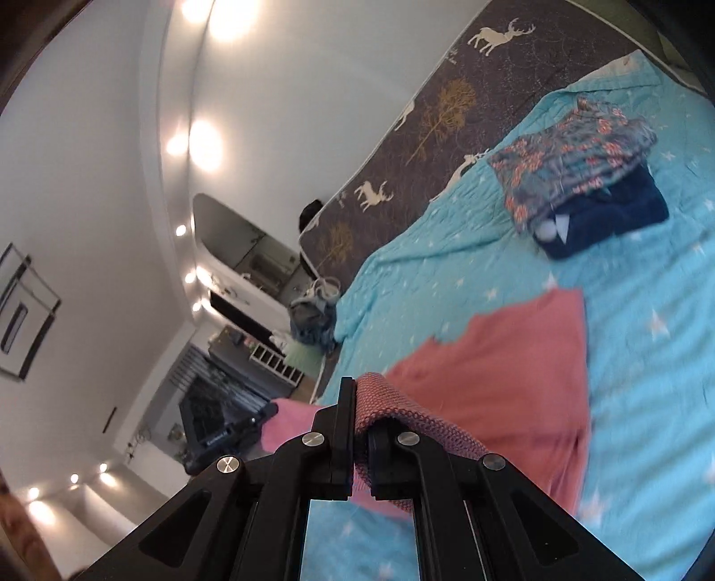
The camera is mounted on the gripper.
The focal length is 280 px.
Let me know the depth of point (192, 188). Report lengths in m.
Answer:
2.02
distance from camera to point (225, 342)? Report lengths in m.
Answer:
4.06
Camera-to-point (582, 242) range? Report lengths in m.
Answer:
0.23
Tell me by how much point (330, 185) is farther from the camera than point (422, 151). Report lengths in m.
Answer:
0.55
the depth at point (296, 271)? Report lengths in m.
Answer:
3.98
